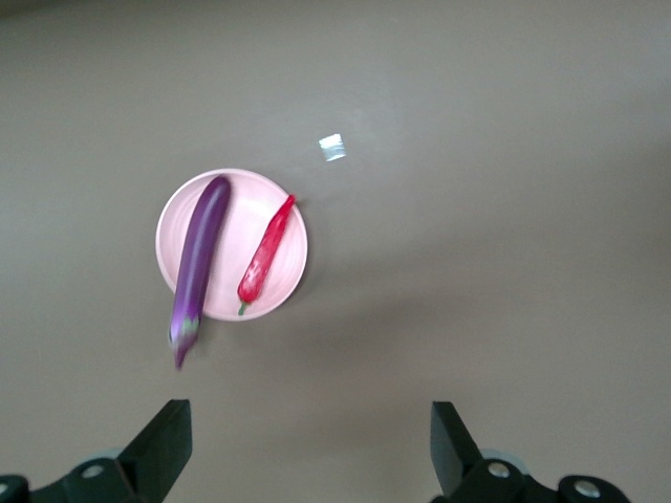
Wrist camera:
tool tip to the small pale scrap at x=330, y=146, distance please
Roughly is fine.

17 in

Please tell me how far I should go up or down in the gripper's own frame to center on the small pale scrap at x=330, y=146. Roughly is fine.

7 in up

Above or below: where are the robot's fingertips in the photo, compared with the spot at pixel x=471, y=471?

above

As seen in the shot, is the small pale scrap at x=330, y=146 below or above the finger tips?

above

